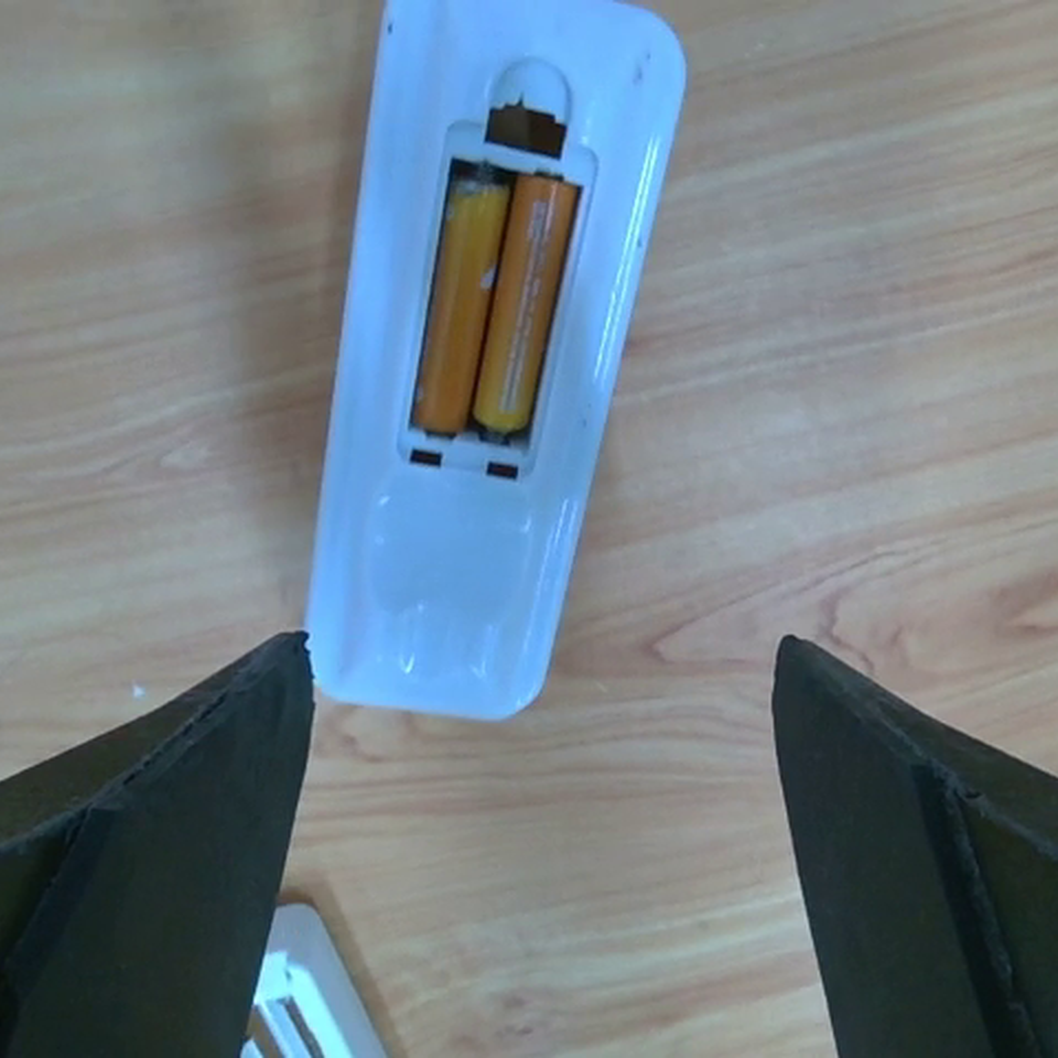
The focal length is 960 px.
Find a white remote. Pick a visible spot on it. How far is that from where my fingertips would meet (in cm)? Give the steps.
Where the fingertips would meet: pixel (541, 650), depth ≈ 14.9 cm
White remote: pixel (481, 552), depth ≈ 17.4 cm
Forward = object depth − fingertip depth = 17.4 − 14.9 = 2.5 cm
Right of the fingertips ≈ -1.1 cm
Down from the fingertips ≈ -1.5 cm
Total distance = √(forward² + right² + down²) = √(2.5² + (-1.1)² + (-1.5)²) = 3.1 cm
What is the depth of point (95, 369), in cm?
17.5
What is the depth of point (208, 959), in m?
0.102
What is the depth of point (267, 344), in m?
0.176
